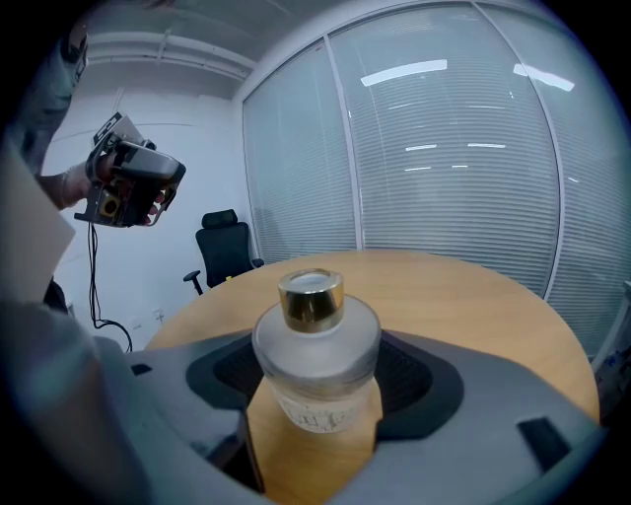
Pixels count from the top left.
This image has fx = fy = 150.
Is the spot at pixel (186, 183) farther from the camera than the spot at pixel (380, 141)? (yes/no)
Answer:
yes
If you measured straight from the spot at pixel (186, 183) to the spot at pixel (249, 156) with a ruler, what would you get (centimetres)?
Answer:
approx 67.6 centimeters
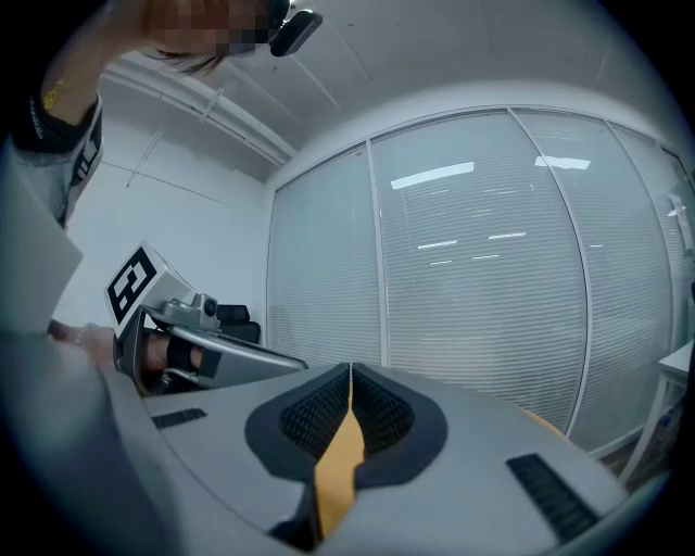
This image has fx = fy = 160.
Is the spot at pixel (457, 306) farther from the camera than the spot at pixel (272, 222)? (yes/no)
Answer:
no
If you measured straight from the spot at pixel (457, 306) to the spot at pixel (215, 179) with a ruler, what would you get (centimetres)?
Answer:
approx 227.6 centimeters
